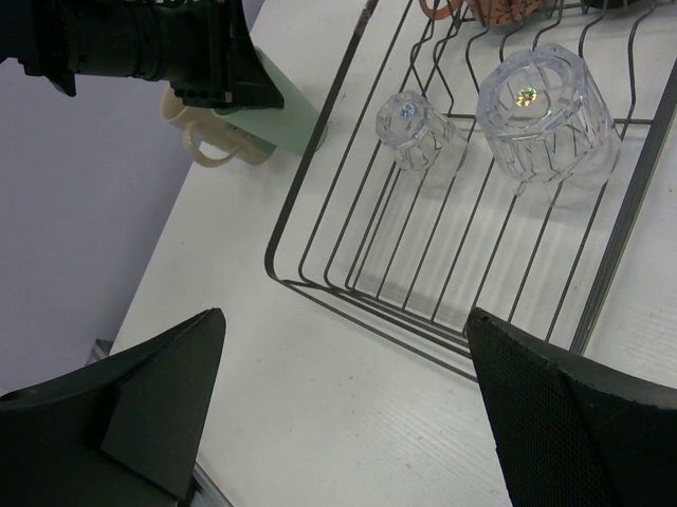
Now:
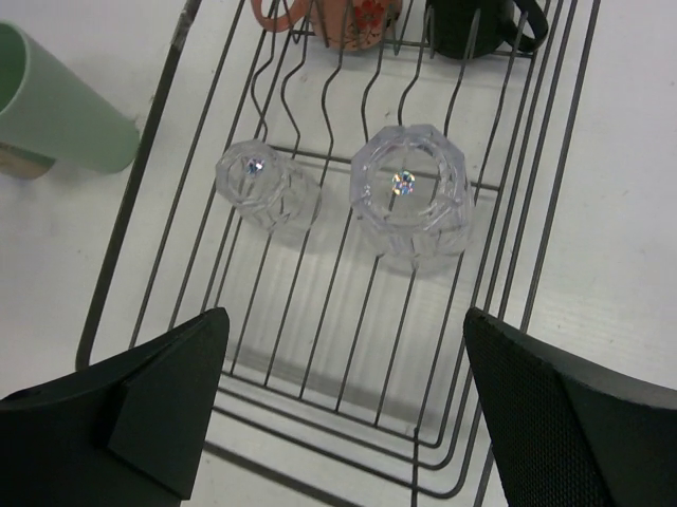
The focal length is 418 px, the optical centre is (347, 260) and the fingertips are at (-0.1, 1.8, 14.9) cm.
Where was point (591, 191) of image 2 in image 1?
out of view
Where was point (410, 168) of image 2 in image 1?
[534, 84]
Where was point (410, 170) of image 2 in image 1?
[535, 88]
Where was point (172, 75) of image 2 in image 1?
[352, 56]
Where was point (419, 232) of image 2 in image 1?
[536, 137]
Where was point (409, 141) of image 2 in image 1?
[537, 62]
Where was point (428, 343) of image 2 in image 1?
[557, 285]
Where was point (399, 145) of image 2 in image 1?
[525, 66]
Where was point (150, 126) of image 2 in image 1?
[328, 102]
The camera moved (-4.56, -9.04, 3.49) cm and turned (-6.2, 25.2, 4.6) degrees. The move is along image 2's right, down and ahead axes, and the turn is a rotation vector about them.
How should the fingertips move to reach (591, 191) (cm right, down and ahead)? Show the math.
In image 1: out of view, so can't triangulate
Estimated depth ≈ 31.3 cm
Right of the camera ≈ 18.6 cm
Down from the camera ≈ -5.2 cm
Offset = (right, down, depth) − fingertips = (18.6, -5.2, 31.3) − (-0.1, 1.8, 14.9) = (18.7, -7.0, 16.4) cm
Is that point where the fingertips would close? no
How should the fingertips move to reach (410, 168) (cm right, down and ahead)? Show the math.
In image 1: (534, 84)
Lens distortion: small
Without the rotation = (534, 84) rotated by (6.2, -25.2, -4.6) degrees = (328, 38)
Shift in y = 38 − 168 = -130 px
Pixels from centre = 38 − 260 = -222 px
Depth = (focal length × move down − pixels from centre × move ahead) / shift = (418 × (-9.04) − (-222) × 3.49) / (-130) = (-3778.72 − (-774.78)) / (-130) = -3003.94 / (-130) = 23.1 cm
Right of the camera = (x − centre x) × depth / focal length = (410 − 347) × 23.1 / 418 = 3.5 cm
Down from the camera = (y − centre y) × depth / focal length = (168 − 260) × 23.1 / 418 = -5.1 cm
Offset = (right, down, depth) − fingertips = (3.5, -5.1, 23.1) − (-0.1, 1.8, 14.9) = (3.6, -6.9, 8.2) cm
Is that point where the fingertips would close? no
